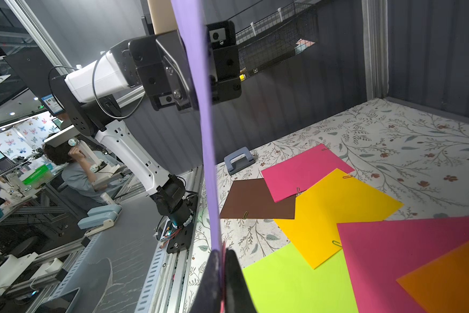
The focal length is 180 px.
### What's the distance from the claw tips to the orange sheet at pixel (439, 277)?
341 mm

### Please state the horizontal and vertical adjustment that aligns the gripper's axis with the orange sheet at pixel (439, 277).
right: 289 mm; down: 156 mm

